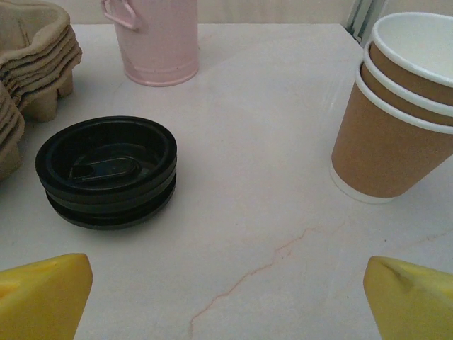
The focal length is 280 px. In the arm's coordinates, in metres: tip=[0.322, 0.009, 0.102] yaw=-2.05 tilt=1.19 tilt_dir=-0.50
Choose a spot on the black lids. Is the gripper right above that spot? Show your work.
Black lids: at (107, 172)
Spot straight below the gripper: (219, 329)
Offset right in the picture ~ -0.082 m
Offset up in the picture ~ 0.091 m
Picture right, in the arm's axes = (cos(yaw), sin(yaw)) = (cos(-2.05), sin(-2.05)) = (-0.461, -0.887)
Picture up, in the arm's axes = (-sin(yaw), cos(yaw)) = (0.887, -0.461)
Move = offset right * picture right + offset up * picture up = -0.082 * (-0.461, -0.887) + 0.091 * (0.887, -0.461) = (0.119, 0.031) m
New position = tip + move = (0.322, 0.009) + (0.119, 0.031) = (0.441, 0.040) m
Length of the move = sqrt(0.119**2 + 0.031**2) = 0.123 m
Lined up (within 0.02 m)? 0.123 >= 0.02, so no
